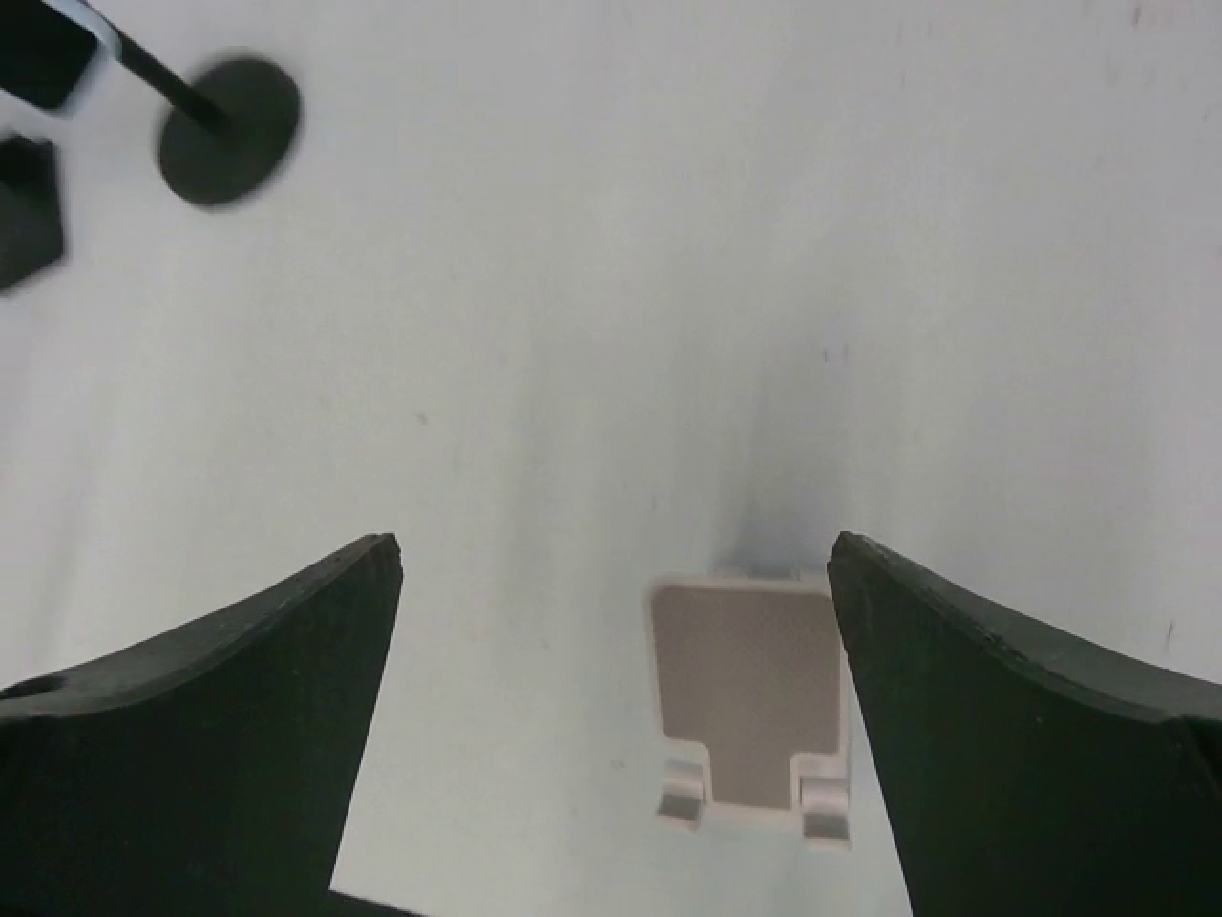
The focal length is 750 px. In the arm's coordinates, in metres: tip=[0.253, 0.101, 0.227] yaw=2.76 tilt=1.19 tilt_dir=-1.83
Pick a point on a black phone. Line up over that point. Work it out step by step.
Black phone: pixel (52, 39)
Going straight down, the gripper lands at: (706, 595)
Offset right in the picture ~ -0.304 m
Offset up in the picture ~ 0.274 m
Picture right, in the arm's axes = (cos(yaw), sin(yaw)) = (cos(2.76), sin(2.76)) = (-0.928, 0.372)
Picture up, in the arm's axes = (-sin(yaw), cos(yaw)) = (-0.372, -0.928)
Move = offset right * picture right + offset up * picture up = -0.304 * (-0.928, 0.372) + 0.274 * (-0.372, -0.928) = (0.180, -0.367) m
New position = tip + move = (0.253, 0.101) + (0.180, -0.367) = (0.433, -0.266) m
Length of the move = sqrt(0.180**2 + (-0.367)**2) = 0.409 m
Already lined up (within 0.02 m)? 0.409 >= 0.02, so no
